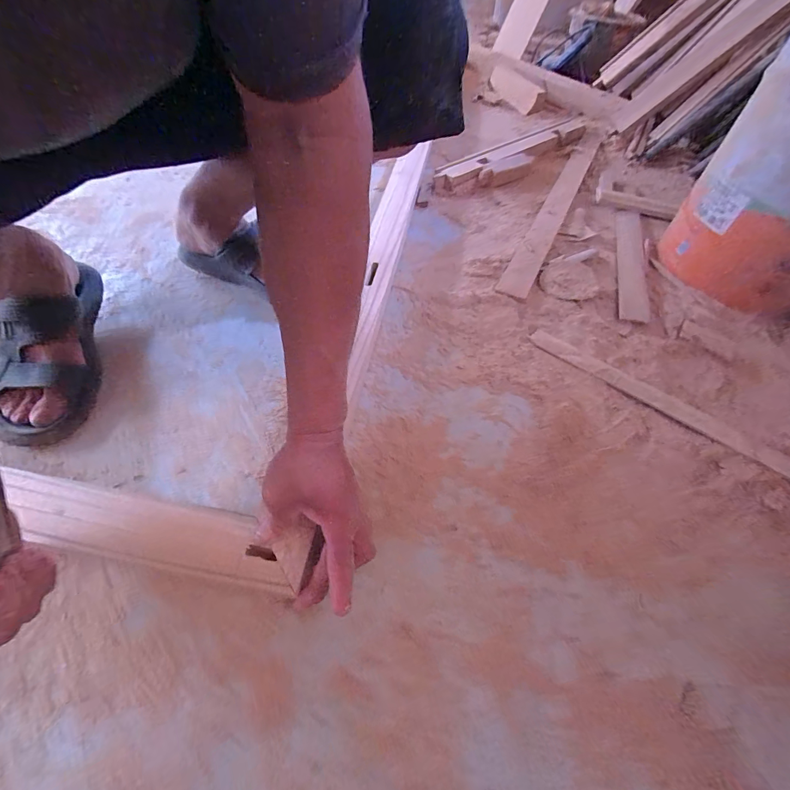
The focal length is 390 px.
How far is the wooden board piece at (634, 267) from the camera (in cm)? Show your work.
Opposite edges: (627, 211), (634, 323)
Actual size ≈ 21.2 cm
Apparent size = √((634 − 627)² + (323 − 211)²) = 112 px
Depth = focal length × actual size / apparent size = 390 × 21.2 / 112 = 73.8 cm
